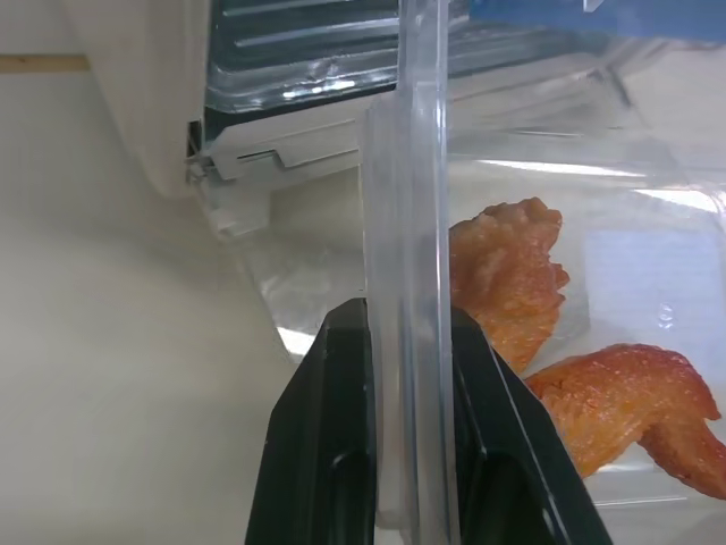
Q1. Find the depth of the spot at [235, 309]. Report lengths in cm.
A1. 16.8 cm

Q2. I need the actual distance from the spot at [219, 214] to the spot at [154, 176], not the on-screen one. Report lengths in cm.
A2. 2.8 cm

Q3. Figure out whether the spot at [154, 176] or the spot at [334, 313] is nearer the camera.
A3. The spot at [334, 313]

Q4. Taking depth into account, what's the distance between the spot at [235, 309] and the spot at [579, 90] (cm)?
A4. 19.1 cm

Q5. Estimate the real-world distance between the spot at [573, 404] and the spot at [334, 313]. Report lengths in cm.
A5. 6.9 cm

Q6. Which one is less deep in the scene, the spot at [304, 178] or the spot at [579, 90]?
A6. The spot at [304, 178]

